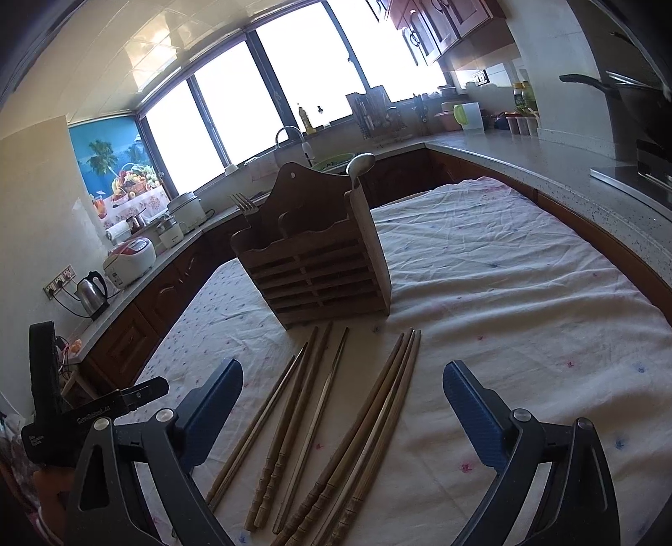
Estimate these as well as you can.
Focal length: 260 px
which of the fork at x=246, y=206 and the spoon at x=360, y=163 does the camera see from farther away The fork
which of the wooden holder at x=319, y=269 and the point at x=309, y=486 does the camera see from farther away The wooden holder at x=319, y=269
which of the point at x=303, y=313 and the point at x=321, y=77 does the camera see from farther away The point at x=321, y=77
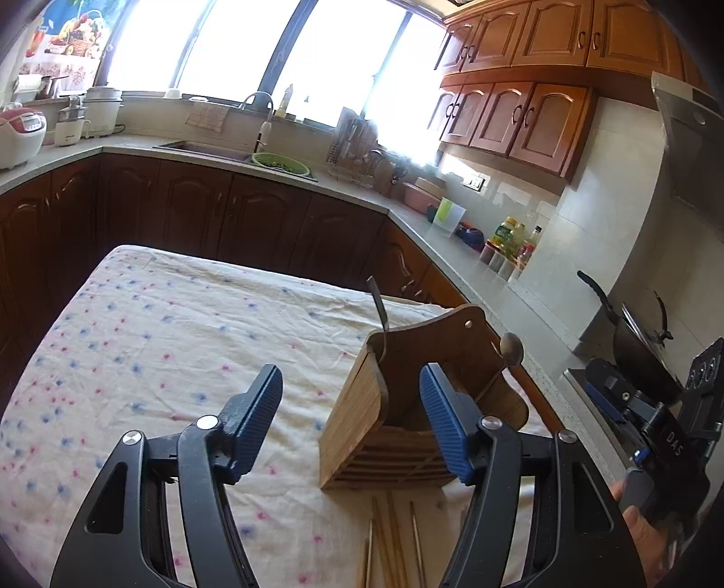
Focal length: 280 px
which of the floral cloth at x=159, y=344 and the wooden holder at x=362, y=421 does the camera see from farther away The floral cloth
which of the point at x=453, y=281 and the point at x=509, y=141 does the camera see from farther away The point at x=509, y=141
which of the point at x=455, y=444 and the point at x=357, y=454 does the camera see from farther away The point at x=357, y=454
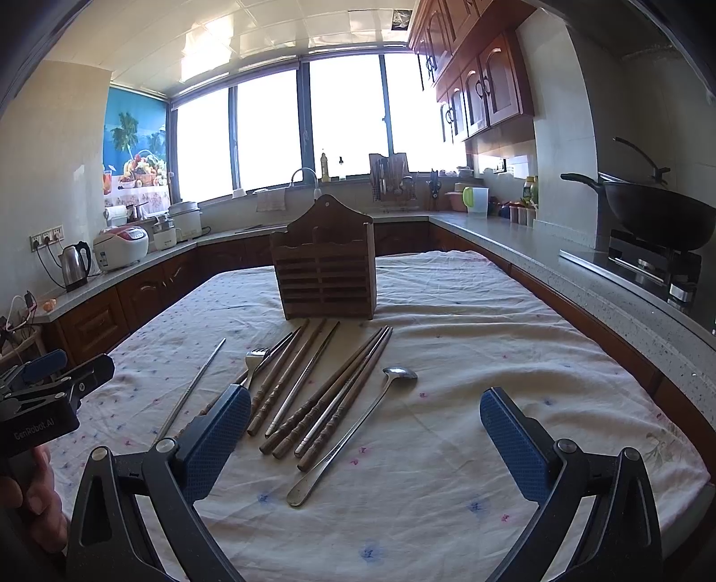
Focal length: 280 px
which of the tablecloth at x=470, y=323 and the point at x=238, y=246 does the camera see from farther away The point at x=238, y=246
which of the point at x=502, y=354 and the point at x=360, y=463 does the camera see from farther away The point at x=502, y=354
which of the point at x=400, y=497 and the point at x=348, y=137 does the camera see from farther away The point at x=348, y=137
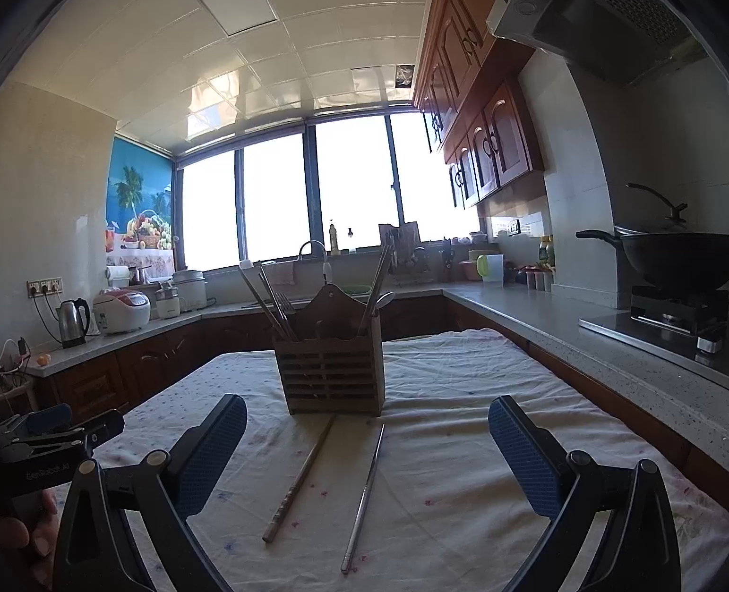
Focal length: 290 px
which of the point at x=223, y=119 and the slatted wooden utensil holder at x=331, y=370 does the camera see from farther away The point at x=223, y=119
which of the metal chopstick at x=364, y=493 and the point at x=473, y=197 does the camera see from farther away The point at x=473, y=197
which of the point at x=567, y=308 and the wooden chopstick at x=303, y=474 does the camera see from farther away The point at x=567, y=308
